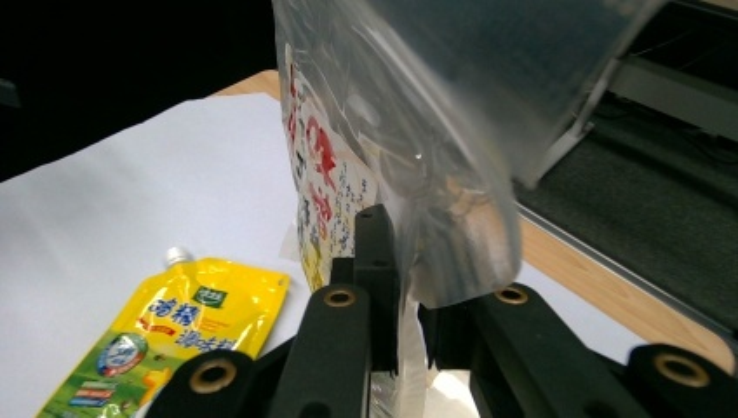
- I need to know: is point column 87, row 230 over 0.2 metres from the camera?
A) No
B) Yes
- B) Yes
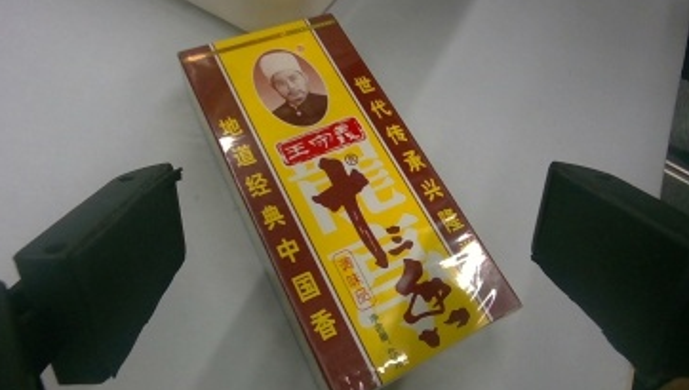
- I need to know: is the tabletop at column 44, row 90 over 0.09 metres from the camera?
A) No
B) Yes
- B) Yes
